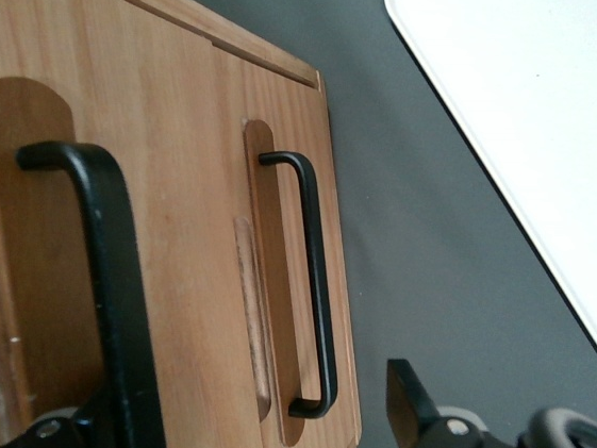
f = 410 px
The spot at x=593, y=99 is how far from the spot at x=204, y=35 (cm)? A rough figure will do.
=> 26 centimeters
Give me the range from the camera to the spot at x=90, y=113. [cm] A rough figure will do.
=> 15 centimeters
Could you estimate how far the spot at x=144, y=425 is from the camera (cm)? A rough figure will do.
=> 11 centimeters
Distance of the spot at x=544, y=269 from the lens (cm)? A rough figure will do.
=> 31 centimeters
